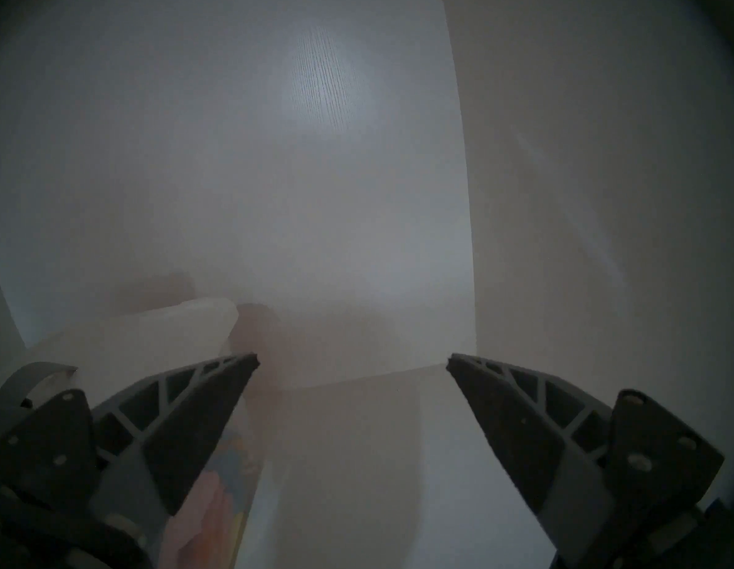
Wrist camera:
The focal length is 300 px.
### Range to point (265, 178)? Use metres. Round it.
0.43

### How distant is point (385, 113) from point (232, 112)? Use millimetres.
223

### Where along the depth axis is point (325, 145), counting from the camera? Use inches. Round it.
17

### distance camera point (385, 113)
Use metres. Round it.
0.41

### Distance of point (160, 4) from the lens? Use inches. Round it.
13

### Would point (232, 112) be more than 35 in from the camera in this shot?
Nope.

